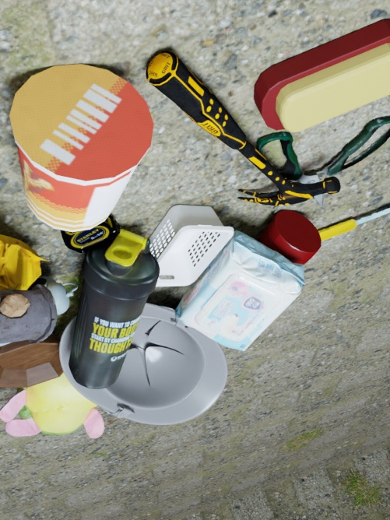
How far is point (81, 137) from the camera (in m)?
0.62
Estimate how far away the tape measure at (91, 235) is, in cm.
84.3
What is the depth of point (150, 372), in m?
1.03
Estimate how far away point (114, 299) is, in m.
0.87
